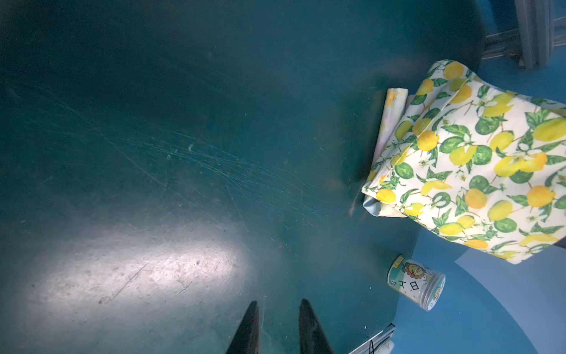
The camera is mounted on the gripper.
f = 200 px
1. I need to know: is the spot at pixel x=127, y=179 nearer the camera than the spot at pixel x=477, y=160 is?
Yes
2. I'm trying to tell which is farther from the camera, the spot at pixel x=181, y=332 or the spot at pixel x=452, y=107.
spot at pixel x=452, y=107
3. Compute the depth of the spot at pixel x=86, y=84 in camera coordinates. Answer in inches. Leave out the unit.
4.7
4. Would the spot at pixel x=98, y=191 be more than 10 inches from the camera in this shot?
No
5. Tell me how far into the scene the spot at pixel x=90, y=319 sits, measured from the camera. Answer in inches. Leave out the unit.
5.9
